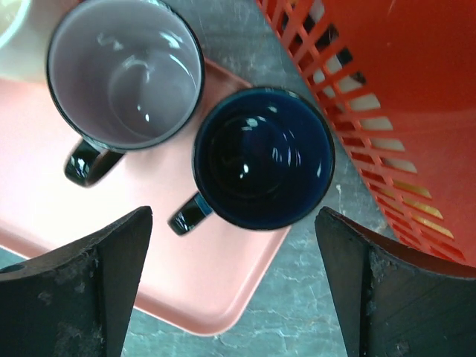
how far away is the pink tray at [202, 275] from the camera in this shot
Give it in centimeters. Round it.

27 cm

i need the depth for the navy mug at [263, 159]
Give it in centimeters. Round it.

25 cm

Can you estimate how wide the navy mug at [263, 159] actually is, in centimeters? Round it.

9 cm

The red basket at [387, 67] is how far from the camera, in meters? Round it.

0.13 m

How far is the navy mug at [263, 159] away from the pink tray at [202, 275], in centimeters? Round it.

12 cm

